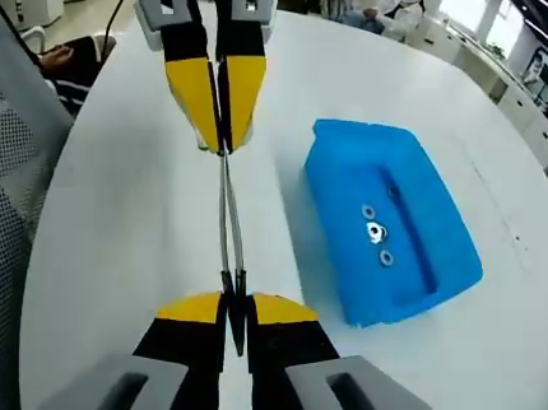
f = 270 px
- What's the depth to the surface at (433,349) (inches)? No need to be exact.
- 7 inches
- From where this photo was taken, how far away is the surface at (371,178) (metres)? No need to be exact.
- 0.27 metres
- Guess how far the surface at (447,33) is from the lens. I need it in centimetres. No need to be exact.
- 215 centimetres
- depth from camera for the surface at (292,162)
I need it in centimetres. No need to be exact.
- 26 centimetres
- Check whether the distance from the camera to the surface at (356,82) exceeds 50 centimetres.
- no
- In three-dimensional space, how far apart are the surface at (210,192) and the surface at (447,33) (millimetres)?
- 3434 millimetres
